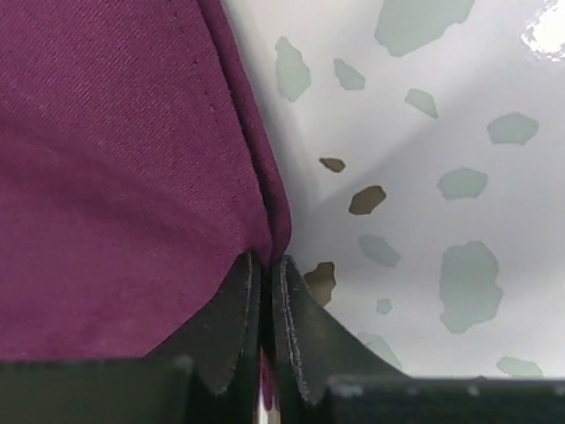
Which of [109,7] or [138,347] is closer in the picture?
[109,7]

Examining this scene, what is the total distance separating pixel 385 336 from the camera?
0.154 m

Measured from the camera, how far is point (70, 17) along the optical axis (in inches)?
4.81

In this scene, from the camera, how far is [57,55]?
12.7 centimetres

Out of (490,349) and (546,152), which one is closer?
(546,152)

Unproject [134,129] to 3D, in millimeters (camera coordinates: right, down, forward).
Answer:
(-36, -20, 131)

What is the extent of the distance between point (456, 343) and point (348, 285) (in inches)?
1.30

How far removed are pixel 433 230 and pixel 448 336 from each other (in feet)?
0.107

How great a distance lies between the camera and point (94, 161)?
0.450ft

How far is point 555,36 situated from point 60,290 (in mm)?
142

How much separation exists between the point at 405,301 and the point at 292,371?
0.258 feet

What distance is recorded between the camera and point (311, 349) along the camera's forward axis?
8.4 centimetres

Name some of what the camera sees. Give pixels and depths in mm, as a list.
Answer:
- cloth [25,112]: 135 mm

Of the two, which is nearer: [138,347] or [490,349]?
[490,349]

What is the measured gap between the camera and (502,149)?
0.121 meters

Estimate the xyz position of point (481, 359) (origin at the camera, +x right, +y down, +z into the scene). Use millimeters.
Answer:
(54, 40, 148)

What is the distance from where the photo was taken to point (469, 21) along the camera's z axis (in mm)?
110

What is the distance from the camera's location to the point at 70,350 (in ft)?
0.570
